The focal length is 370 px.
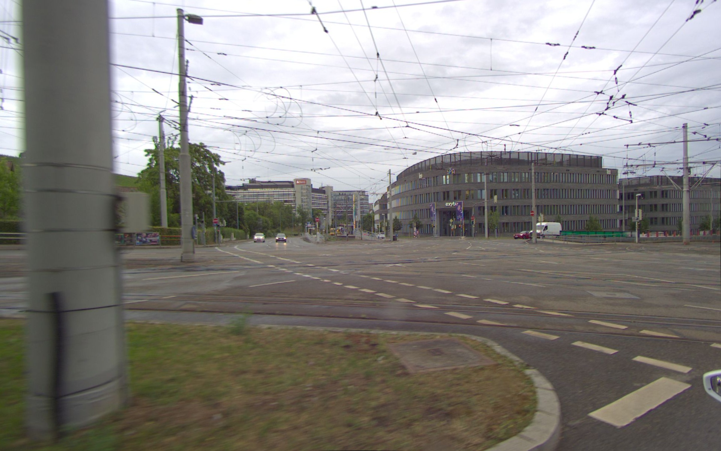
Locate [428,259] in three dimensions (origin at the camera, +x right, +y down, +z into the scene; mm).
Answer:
(3000, 1368, 17060)

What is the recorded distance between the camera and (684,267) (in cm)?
1388

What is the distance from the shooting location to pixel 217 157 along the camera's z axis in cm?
6102

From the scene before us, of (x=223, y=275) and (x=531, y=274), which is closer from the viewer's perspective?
(x=223, y=275)

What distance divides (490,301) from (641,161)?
81.2ft

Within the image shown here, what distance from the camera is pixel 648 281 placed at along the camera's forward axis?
10.9 meters

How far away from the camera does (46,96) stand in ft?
7.61

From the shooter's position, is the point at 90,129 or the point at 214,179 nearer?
the point at 90,129

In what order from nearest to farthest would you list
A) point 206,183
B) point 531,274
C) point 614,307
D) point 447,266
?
1. point 614,307
2. point 531,274
3. point 447,266
4. point 206,183

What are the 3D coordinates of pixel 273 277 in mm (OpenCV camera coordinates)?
(-2578, 1354, 10618)

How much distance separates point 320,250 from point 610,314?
59.6 feet

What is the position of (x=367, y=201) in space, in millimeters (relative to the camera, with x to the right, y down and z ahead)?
(634, -3949, 56912)

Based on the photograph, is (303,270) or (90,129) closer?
(90,129)

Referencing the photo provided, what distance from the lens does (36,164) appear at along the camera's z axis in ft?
7.60

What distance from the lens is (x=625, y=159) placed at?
24989mm

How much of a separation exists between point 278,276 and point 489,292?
594cm

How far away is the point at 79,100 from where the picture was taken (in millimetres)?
2409

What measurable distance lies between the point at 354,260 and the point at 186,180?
8.05m

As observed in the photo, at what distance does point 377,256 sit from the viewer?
62.3ft

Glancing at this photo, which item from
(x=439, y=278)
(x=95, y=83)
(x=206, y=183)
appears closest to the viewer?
(x=95, y=83)

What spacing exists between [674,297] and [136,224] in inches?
404

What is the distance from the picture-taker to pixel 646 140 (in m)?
25.0

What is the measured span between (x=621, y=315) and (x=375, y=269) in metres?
7.69
